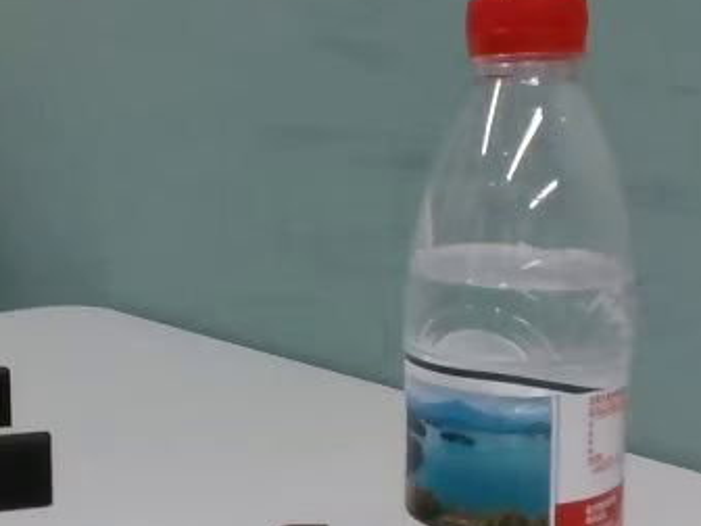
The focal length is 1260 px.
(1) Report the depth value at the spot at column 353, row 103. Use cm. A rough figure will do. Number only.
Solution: 80
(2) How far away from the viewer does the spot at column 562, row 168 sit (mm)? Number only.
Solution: 342
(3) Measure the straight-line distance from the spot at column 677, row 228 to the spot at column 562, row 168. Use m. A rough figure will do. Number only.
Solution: 0.32
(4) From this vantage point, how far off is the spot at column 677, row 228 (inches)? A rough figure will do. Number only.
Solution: 25
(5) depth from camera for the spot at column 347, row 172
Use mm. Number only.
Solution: 813
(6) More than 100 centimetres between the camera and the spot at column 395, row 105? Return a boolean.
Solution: False
